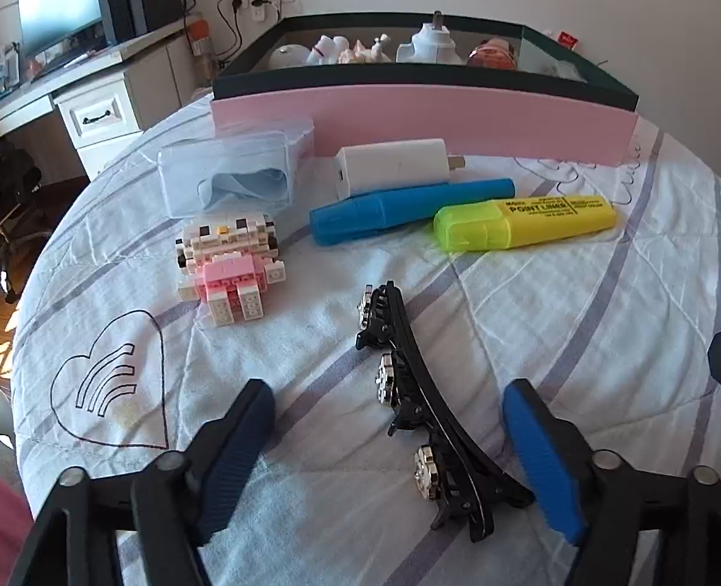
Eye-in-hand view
The yellow highlighter @ [525, 222] is less than 10 in from camera, true? (Y/N)
Y

Estimate how far from the lens the pink box @ [424, 124] is. Reply in plain English.
The camera is separated from the pink box @ [424, 124] by 8.1 in.

How far off is the black hair clip @ [430, 420] from whoever took this picture? Reply in plain English.
Relative to the camera, the black hair clip @ [430, 420] sits at a depth of 4.1 in.

How far from the camera would you say the blue marker @ [409, 210] is? Reply in plain English.
Relative to the camera, the blue marker @ [409, 210] sits at a depth of 6.3 in.

Of the white charger @ [394, 165] and pixel [428, 355], which is a longer way from the camera? Reply in plain English.
Between the white charger @ [394, 165] and pixel [428, 355], the more distant from the lens is the white charger @ [394, 165].

Pixel [640, 139] — depth? Reply in plain English.
The camera is separated from pixel [640, 139] by 9.8 in.

Which is the closer of the two, pixel [94, 364] or pixel [576, 155]? Reply in plain English.
The nearer to the camera, of pixel [94, 364] and pixel [576, 155], is pixel [94, 364].

Find which of pixel [102, 115] and pixel [407, 435] lies farther from the camera. Reply in plain English.
Of pixel [102, 115] and pixel [407, 435], the more distant from the viewpoint is pixel [102, 115].

